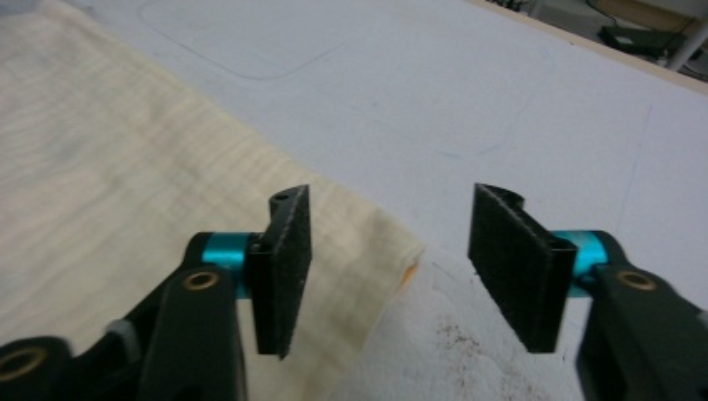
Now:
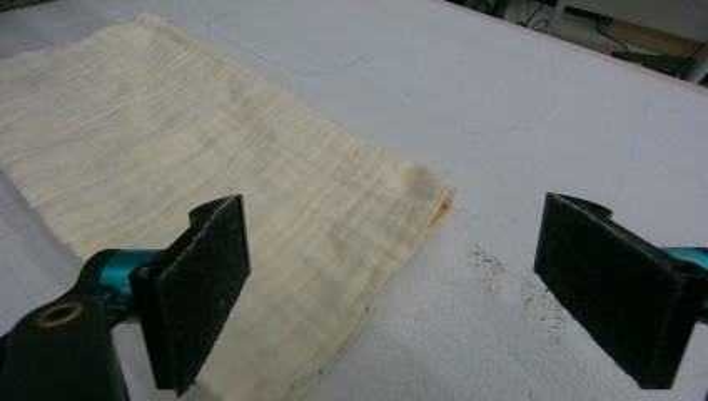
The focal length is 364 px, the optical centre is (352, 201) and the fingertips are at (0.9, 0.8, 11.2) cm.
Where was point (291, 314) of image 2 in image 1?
out of view
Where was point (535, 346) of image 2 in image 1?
out of view
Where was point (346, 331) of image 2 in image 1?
out of view
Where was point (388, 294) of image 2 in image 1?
out of view
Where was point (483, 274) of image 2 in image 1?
[455, 360]
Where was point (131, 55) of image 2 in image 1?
[27, 58]
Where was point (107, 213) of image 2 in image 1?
out of view
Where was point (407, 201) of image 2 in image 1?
[360, 269]
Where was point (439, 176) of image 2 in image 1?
[402, 233]
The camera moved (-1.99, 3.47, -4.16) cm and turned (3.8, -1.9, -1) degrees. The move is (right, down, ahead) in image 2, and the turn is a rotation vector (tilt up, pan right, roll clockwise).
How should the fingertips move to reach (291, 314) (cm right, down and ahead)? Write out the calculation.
Match in image 1: out of view, so can't triangulate
Depth by eye ≈ 14.5 cm
Right of the camera = (x − centre x) × depth ÷ focal length = (291 − 352) × 14.5 ÷ 364 = -2.4 cm
Down from the camera = (y − centre y) × depth ÷ focal length = (314 − 201) × 14.5 ÷ 364 = 4.5 cm
From the fingertips = (right, down, depth) − fingertips = (-2.4, 4.5, 14.5) − (0.9, 0.8, 11.2) = (-3.3, 3.7, 3.3) cm
Between the fingers? no
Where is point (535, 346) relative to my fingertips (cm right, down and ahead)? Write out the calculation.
Match in image 1: out of view, so can't triangulate
Depth by eye ≈ 14.5 cm
Right of the camera = (x − centre x) × depth ÷ focal length = (535 − 352) × 14.5 ÷ 364 = 7.3 cm
Down from the camera = (y − centre y) × depth ÷ focal length = (346 − 201) × 14.5 ÷ 364 = 5.8 cm
From the fingertips = (right, down, depth) − fingertips = (7.3, 5.8, 14.5) − (0.9, 0.8, 11.2) = (6.4, 5.0, 3.3) cm
Between the fingers? no
